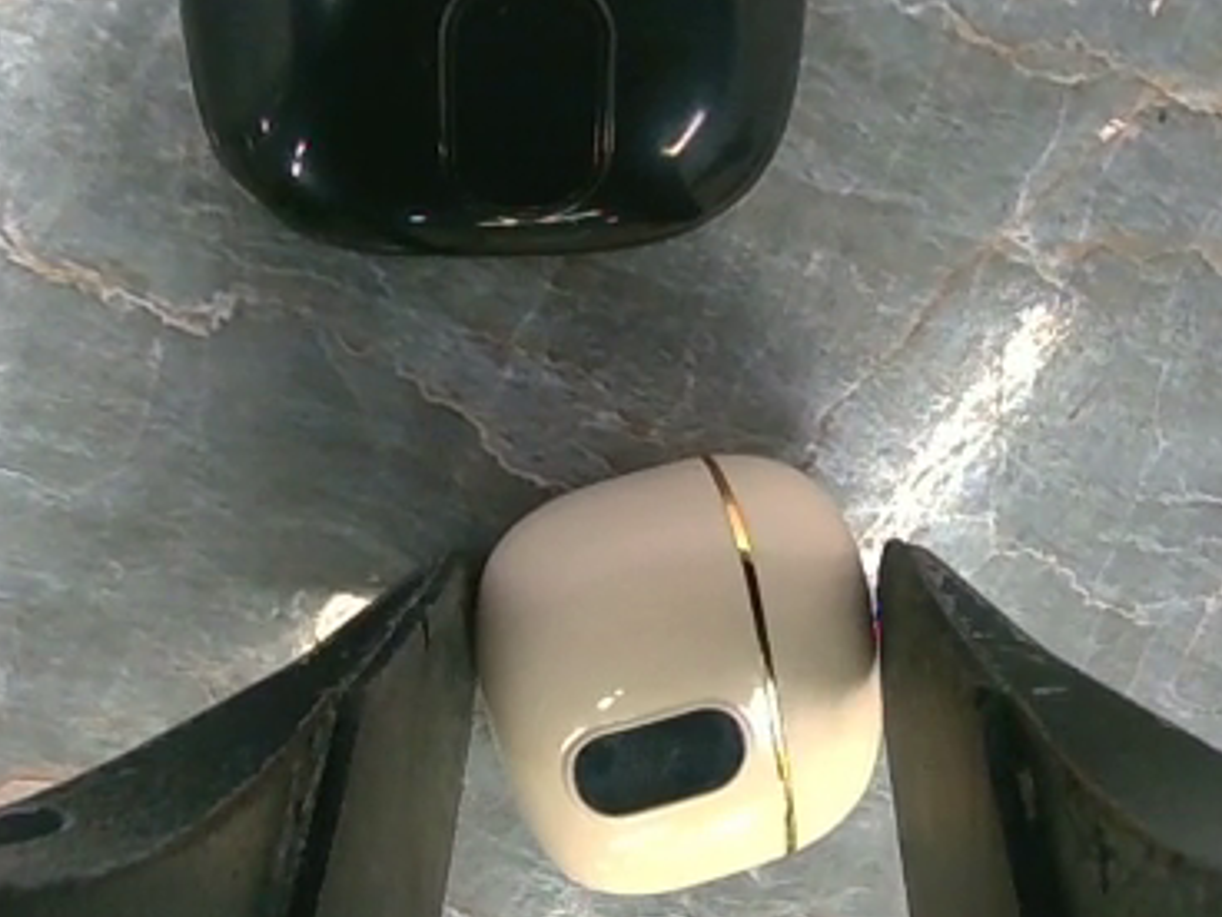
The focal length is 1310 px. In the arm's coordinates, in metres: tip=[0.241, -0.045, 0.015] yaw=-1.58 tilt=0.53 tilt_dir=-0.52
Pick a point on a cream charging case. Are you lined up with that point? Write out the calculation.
Cream charging case: pixel (675, 616)
Where the gripper would land: (675, 582)
Error right in the image ~ -0.004 m
Error up in the image ~ 0.004 m
Image right, in the arm's axes = (cos(yaw), sin(yaw)) = (cos(-1.58), sin(-1.58)) = (-0.009, -1.000)
Image up, in the arm's axes = (-sin(yaw), cos(yaw)) = (1.000, -0.009)
Move = error right * image right + error up * image up = -0.004 * (-0.009, -1.000) + 0.004 * (1.000, -0.009) = (0.004, 0.004) m
Goal = tip + move = (0.241, -0.045) + (0.004, 0.004) = (0.245, -0.041) m
Length of the move = sqrt(0.004**2 + 0.004**2) = 0.006 m
Lined up (within 0.02 m)? 0.006 < 0.02, so yes
